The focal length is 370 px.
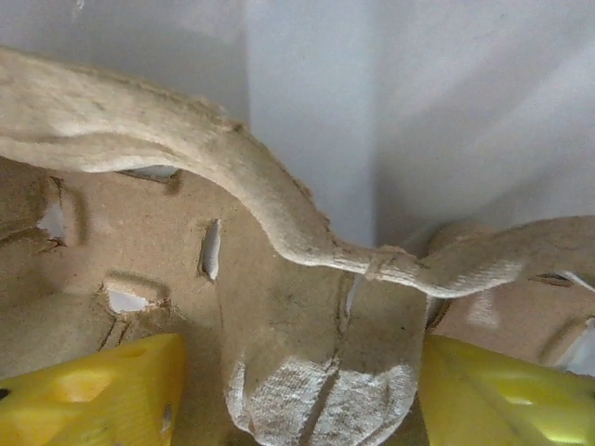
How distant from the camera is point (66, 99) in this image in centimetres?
4.4

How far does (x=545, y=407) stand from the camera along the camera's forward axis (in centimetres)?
6.1

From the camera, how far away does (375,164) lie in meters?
0.089

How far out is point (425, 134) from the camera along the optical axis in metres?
0.085

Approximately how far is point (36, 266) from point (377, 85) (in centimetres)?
10.6

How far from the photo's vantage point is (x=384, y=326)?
0.203 feet

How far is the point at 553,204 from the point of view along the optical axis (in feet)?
0.294

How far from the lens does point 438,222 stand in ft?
0.311

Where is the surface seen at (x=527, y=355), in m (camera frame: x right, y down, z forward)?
(0.071, 0.040, 0.110)

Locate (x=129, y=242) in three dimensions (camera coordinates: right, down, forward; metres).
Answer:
(-0.048, 0.006, 0.106)

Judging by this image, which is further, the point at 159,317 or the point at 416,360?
the point at 159,317

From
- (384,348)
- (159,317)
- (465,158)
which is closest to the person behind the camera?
(384,348)

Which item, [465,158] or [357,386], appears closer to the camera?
[357,386]

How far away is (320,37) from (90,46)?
0.172 feet

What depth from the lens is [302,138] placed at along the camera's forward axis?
0.288 feet

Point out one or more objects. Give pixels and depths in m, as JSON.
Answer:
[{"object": "brown pulp cup carrier", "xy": [307, 279], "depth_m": 0.063}]

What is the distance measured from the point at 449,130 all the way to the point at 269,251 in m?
0.051

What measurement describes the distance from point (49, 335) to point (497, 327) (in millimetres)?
130
